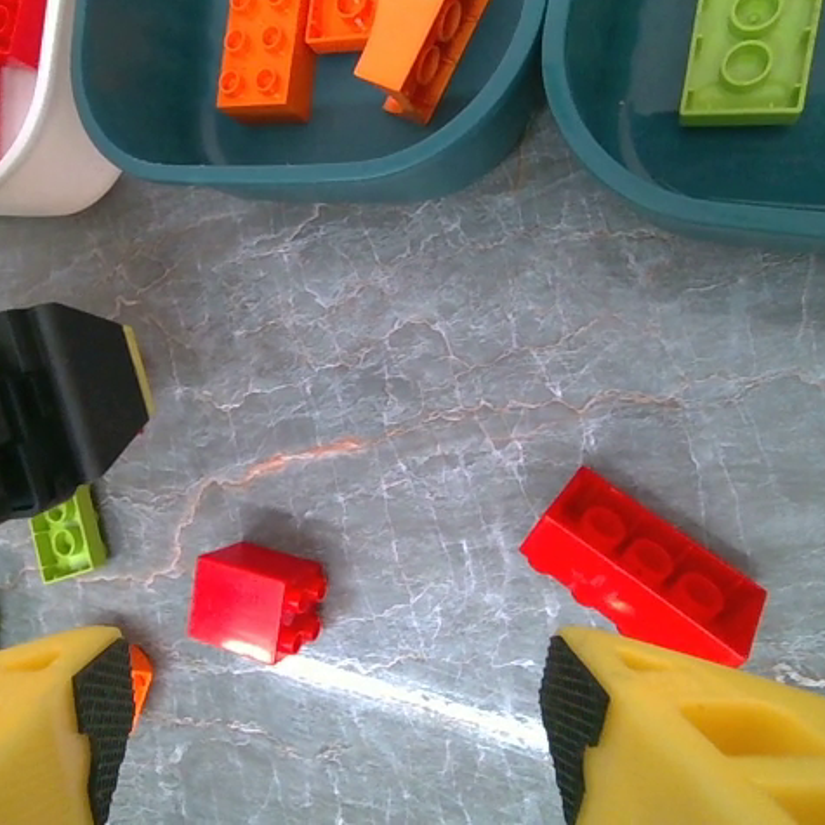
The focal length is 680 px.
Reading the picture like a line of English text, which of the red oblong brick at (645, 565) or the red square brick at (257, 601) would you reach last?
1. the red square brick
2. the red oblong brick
2. the red oblong brick
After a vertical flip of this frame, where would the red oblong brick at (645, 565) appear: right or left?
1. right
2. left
1. right
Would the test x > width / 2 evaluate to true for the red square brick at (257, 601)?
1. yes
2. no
2. no
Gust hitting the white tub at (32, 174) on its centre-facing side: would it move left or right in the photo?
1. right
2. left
2. left
